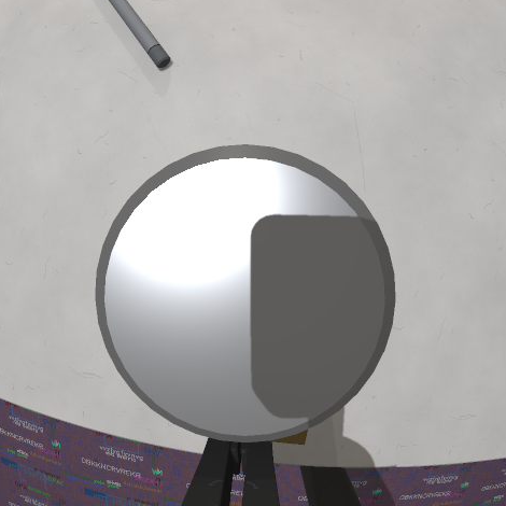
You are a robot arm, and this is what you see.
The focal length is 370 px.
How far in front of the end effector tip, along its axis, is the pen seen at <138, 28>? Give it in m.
It's 0.134 meters.

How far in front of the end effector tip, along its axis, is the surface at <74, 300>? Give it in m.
It's 0.086 meters.

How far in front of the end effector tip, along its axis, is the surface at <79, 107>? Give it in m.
It's 0.125 meters.

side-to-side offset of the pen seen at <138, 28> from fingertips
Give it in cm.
Should be 7.4 centimeters left.

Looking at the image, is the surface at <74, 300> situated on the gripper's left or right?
Confirmed: left.

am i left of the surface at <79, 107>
Nope

